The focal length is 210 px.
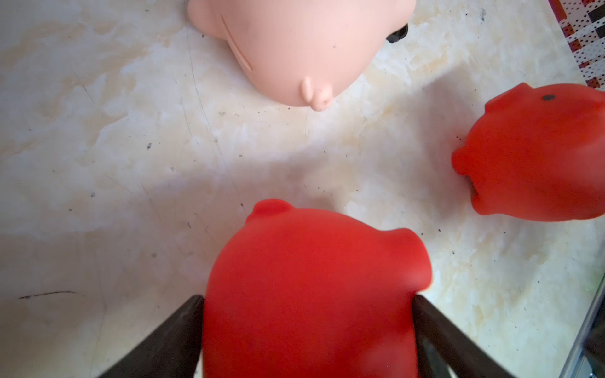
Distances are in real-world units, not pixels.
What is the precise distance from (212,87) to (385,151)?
0.161 m

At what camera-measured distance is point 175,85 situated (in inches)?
5.95

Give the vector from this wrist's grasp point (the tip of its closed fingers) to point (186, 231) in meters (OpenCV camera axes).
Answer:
(-0.081, -0.022, 0.048)

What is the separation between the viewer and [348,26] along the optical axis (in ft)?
0.338

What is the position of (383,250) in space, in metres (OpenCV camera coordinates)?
(0.033, 0.025, 0.091)

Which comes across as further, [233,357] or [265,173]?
[265,173]

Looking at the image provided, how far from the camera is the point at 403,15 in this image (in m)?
0.124

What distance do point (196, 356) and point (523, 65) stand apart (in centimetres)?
49.9

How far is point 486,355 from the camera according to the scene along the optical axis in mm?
62

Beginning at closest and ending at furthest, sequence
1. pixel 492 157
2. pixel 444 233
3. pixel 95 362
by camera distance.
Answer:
pixel 95 362
pixel 492 157
pixel 444 233

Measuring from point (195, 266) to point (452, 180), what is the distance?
26.1 cm

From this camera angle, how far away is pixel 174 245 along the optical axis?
0.459 feet

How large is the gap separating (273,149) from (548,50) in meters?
0.499

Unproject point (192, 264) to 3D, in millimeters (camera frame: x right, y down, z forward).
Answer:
(-76, 49, 142)

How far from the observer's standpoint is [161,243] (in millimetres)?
138

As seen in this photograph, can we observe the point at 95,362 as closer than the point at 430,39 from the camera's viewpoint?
Yes

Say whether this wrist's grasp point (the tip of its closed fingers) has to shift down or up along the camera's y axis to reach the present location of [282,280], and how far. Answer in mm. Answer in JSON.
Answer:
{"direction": "up", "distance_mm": 18}

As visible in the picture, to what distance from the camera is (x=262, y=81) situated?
129 mm

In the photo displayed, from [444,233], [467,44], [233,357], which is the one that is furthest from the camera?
[467,44]

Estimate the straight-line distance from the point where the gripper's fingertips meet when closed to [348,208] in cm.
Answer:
10.5

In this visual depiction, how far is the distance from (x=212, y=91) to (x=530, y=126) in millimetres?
249

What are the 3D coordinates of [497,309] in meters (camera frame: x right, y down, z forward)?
(0.214, 0.128, 0.237)

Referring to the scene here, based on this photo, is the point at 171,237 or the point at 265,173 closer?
the point at 171,237

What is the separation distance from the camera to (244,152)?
0.162 m

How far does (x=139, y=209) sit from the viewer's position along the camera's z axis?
13.6 centimetres

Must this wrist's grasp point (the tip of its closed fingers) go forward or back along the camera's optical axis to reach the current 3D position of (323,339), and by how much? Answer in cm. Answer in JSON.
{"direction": "back", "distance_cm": 2.5}

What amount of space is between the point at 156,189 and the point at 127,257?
0.042 meters
